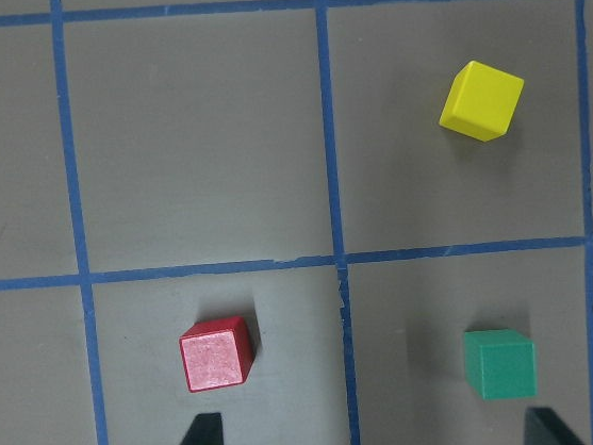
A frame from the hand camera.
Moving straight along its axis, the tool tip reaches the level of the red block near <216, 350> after 0.251 m.
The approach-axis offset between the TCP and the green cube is 0.265 m.
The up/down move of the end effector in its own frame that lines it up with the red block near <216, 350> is 0.062 m down.
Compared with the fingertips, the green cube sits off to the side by 0.133 m to the right.
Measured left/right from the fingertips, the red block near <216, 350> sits 0.112 m to the left.
